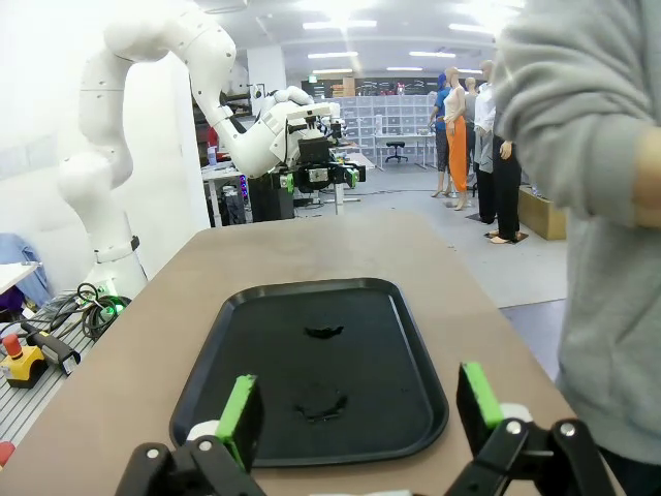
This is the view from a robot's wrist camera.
Tell me the distance between the camera and the point at 189,350.
a. 21.0 cm
b. 45.3 cm
c. 9.7 cm
d. 4.5 cm
b

What's the depth to the point at 341,252?
a. 218.0 cm
b. 72.2 cm
c. 379.0 cm
d. 125.4 cm
b

Is the point at 225,385 nearer to the point the photo was taken from than the point at 190,188?
a. No
b. Yes
b

Is the point at 401,141 farther from the camera than the point at 117,464, or is it the other way around?
a. the point at 117,464
b. the point at 401,141
b

How far does the camera sit from the point at 58,242?
a. 1345.2 cm
b. 180.8 cm
c. 689.0 cm
d. 352.9 cm
b

what is distance between the point at 58,242 and the point at 225,385
a. 393.9 cm
b. 1385.3 cm
c. 210.0 cm
d. 738.7 cm
c

